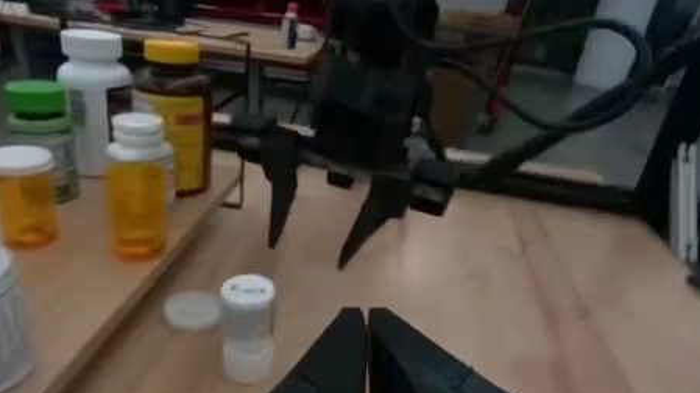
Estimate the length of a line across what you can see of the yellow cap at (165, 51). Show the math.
Real size ≈ 4.4 cm
Endpoints: (145, 51), (198, 51)
Apparent size = 198 - 145 = 53 px
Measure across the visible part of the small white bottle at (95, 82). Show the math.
Real size ≈ 13.4 cm
Endpoints: (95, 30), (95, 177)
Apparent size = 177 - 30 = 147 px
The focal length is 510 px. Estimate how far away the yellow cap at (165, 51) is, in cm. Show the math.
Depth = focal length · real size / apparent size = 510 · 4.4 / 53 = 42.3 cm
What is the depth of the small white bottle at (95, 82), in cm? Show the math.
Depth = focal length · real size / apparent size = 510 · 13.4 / 147 = 46.5 cm
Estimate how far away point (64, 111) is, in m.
0.421
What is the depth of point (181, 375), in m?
0.340
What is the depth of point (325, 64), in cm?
35.0
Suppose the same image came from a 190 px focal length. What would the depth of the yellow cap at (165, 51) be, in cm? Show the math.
Depth = focal length · real size / apparent size = 190 · 4.4 / 53 = 15.8 cm
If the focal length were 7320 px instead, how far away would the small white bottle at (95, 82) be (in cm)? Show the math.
Depth = focal length · real size / apparent size = 7320 · 13.4 / 147 = 667.3 cm
